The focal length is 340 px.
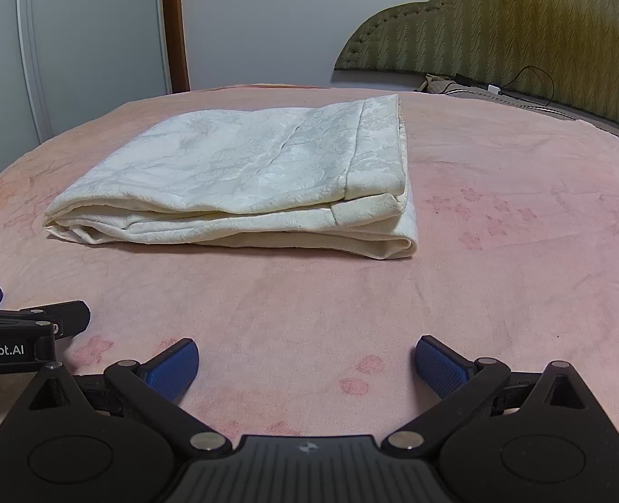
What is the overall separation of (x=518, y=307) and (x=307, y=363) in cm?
13.1

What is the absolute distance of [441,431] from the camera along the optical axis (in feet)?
0.193

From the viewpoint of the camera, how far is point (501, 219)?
251 mm

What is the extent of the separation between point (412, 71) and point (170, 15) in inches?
44.14

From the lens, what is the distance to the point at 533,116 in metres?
0.538

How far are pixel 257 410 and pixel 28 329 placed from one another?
0.106 m

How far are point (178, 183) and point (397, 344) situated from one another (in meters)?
0.183

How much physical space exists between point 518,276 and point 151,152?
13.49 inches

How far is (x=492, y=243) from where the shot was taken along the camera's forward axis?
0.226 m

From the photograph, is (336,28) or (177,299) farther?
(336,28)

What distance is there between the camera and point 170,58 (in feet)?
4.304

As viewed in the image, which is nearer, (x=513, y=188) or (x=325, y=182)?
(x=325, y=182)

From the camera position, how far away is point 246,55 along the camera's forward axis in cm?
133.4

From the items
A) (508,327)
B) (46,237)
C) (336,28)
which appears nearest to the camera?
(508,327)

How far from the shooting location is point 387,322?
0.572 ft

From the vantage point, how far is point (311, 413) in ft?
0.439

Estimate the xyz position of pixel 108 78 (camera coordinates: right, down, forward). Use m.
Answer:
(-0.746, -0.654, 0.978)

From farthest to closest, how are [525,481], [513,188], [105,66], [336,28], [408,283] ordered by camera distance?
[336,28], [105,66], [513,188], [408,283], [525,481]

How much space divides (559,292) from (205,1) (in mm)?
1692

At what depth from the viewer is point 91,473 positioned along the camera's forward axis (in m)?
0.040

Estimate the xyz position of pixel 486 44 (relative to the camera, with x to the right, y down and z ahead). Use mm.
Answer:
(719, -854, 1054)

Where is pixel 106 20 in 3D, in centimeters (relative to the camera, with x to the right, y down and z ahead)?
(-75.8, -87.6, 87.4)

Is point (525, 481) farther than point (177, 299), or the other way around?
point (177, 299)
